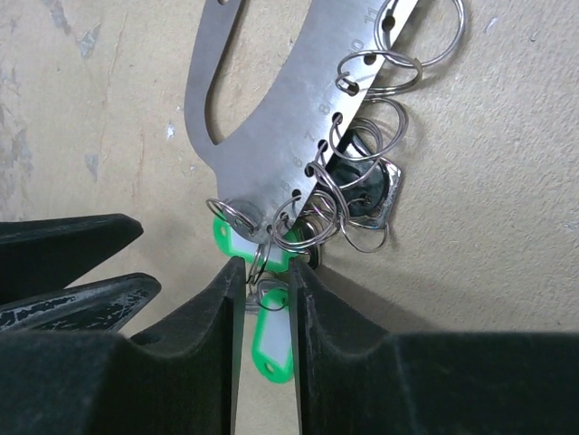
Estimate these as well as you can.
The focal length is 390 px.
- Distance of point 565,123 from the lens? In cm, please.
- about 9.7 centimeters
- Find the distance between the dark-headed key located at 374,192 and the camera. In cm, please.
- about 12.7 centimeters
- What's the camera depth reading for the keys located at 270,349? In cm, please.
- about 17.0 centimeters
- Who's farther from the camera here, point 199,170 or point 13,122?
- point 13,122
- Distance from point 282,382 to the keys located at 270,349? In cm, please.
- about 1.6 centimeters
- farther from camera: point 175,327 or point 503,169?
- point 503,169
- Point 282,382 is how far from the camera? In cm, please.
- about 17.2 centimeters
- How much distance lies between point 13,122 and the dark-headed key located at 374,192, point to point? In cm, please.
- about 31.5 centimeters
